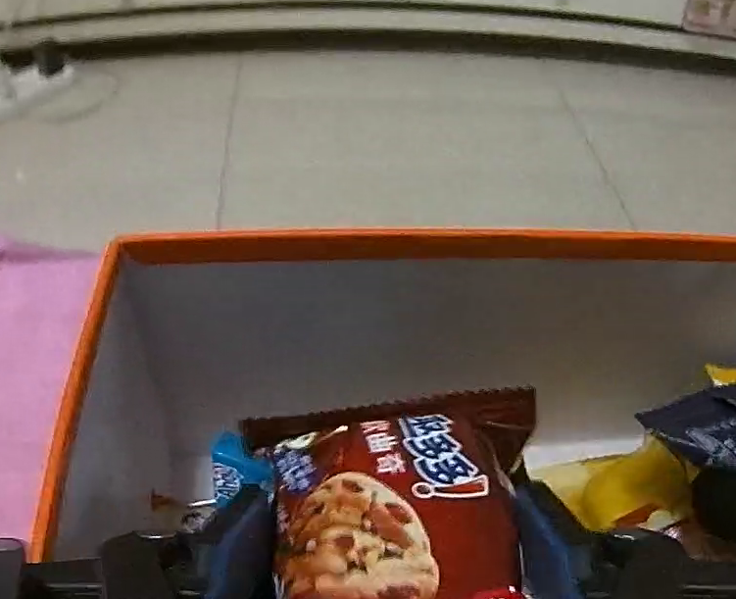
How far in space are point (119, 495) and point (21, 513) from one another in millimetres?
88

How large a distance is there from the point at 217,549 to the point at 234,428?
0.125 metres

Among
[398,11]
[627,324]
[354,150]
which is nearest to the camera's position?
[627,324]

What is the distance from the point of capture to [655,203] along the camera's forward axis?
1100mm

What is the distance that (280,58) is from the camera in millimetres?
1338

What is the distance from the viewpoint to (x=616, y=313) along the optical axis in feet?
0.678

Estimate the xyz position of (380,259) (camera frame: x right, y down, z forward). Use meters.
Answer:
(0.003, -0.011, 0.191)

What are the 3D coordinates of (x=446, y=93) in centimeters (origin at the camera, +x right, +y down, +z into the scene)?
(13.9, -37.3, 128.2)

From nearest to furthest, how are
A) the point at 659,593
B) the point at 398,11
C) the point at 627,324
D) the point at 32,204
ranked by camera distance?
1. the point at 659,593
2. the point at 627,324
3. the point at 32,204
4. the point at 398,11

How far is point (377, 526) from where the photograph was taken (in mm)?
127

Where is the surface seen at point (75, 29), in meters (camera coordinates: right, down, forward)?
(-0.557, -0.515, 1.249)

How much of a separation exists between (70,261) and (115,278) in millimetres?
167

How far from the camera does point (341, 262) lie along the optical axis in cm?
19.1

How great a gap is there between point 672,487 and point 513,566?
8.7 centimetres

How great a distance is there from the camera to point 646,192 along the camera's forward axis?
1120 mm

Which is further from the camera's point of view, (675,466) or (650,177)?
(650,177)

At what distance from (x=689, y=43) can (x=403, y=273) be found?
143.2 centimetres

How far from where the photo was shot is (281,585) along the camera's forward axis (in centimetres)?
12.3

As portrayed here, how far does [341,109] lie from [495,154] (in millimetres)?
273

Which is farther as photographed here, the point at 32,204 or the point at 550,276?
the point at 32,204

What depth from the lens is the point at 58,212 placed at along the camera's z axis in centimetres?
101.0

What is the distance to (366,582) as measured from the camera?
12.0 centimetres
